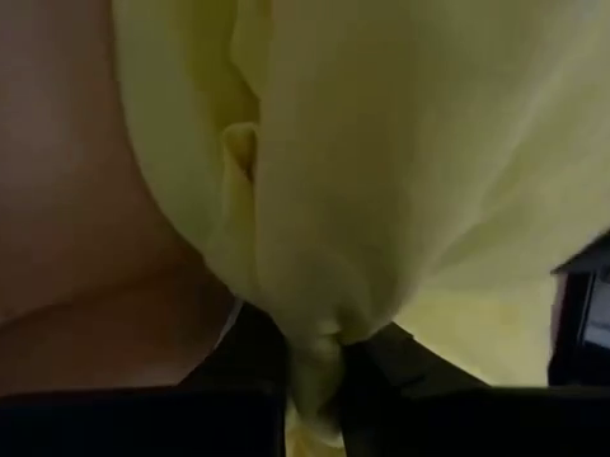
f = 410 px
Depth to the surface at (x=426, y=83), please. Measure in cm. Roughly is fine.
9 cm
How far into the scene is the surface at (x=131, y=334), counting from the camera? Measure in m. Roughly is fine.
0.09 m
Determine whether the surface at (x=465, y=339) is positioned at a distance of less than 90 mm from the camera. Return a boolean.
false
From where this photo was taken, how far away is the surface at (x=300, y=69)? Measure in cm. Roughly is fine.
9 cm
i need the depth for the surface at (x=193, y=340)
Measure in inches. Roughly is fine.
4 in
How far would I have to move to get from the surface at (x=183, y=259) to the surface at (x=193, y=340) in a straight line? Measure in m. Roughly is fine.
0.02 m
